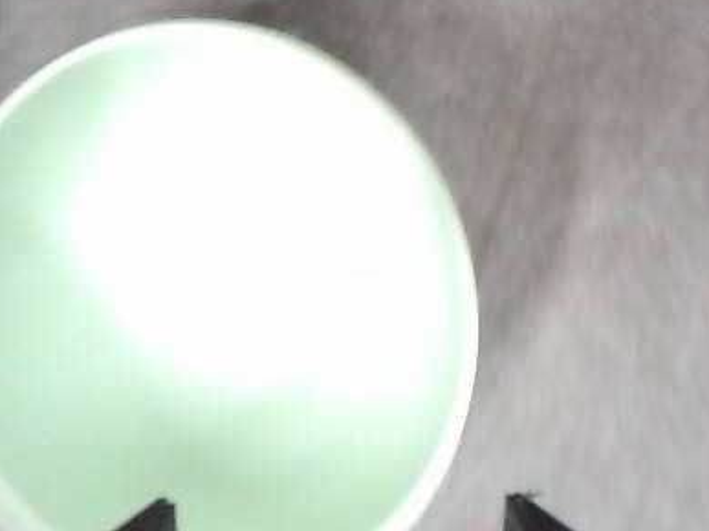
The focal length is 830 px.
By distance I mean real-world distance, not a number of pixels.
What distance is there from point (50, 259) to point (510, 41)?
143mm

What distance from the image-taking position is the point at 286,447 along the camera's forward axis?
0.809ft

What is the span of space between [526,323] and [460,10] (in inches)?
3.46

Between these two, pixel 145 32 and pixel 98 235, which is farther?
pixel 98 235

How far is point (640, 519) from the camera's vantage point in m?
0.23

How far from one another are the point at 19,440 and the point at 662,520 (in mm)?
179

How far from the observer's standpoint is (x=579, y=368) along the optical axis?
23.2cm

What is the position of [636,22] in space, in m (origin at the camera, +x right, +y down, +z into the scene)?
(0.074, -0.063, 0.225)

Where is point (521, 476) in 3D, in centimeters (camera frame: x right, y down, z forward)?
(4.8, 6.1, 23.6)

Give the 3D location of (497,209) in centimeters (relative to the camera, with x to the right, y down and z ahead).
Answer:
(4.0, -1.5, 23.3)

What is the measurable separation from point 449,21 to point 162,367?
0.435 feet

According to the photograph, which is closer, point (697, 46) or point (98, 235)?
point (697, 46)

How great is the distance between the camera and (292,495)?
227 millimetres

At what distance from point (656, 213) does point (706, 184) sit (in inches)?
0.56

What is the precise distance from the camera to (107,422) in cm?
23.9

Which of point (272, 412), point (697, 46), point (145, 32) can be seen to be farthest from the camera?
point (272, 412)

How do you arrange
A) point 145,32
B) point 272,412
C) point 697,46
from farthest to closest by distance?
point 272,412 → point 697,46 → point 145,32

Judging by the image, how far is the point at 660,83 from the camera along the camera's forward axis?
22.5cm

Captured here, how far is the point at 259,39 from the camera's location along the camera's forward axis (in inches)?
7.94

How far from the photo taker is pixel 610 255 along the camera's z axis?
0.751 ft

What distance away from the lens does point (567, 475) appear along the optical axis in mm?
234

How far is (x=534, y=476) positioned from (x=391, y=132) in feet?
0.36

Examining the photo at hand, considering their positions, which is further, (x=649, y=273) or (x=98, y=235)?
(x=98, y=235)
